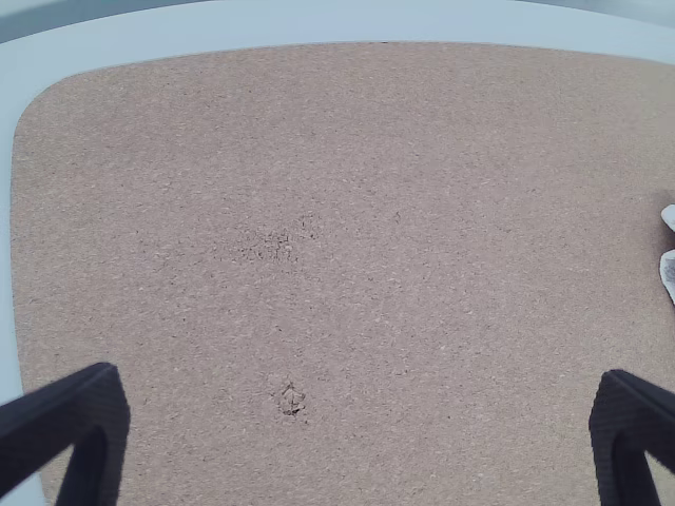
Question: Can you tell if the spot at pixel (264, 297) is closer to the camera than the spot at pixel (365, 64)?
Answer: Yes

Question: So how far away from us is the spot at pixel (660, 234) in this picture, in inches? Roughly is fine. Just the number.
Answer: 13

Question: Camera-to-spot at pixel (331, 26) range, in inches? Roughly is fine. Just the number.
Answer: 13

Question: I need to know: is the spot at pixel (454, 295) over 20 inches from the camera?
Answer: No

Question: Need depth of the spot at pixel (236, 215) from the camera. Answer in inches. Roughly is fine. Just the number.
Answer: 10

Question: Need depth of the spot at pixel (632, 267) from the camera. Answer in inches. Roughly is fine. Just the number.
Answer: 13

